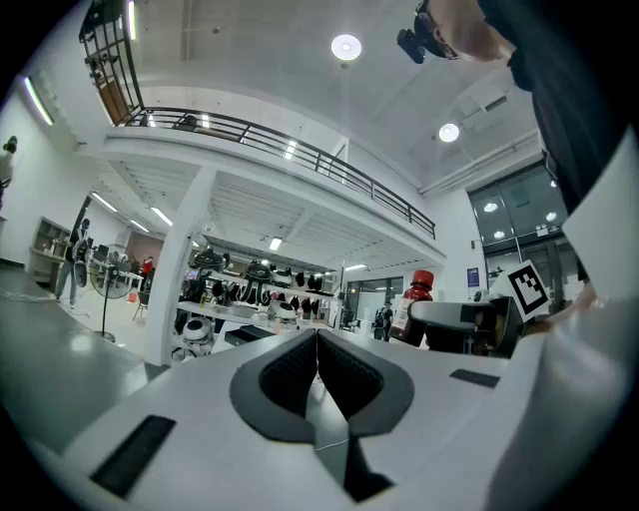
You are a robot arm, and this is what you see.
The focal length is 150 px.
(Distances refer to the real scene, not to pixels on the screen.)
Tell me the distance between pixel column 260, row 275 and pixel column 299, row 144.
Approximately 237 centimetres.

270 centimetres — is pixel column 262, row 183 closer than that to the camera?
Yes.

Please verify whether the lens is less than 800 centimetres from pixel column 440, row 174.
Yes.

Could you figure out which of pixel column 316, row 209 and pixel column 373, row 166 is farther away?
Pixel column 373, row 166.

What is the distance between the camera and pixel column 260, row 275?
Approximately 158 centimetres.

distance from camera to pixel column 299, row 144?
Approximately 232 centimetres.

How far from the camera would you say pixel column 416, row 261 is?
Approximately 408 centimetres.

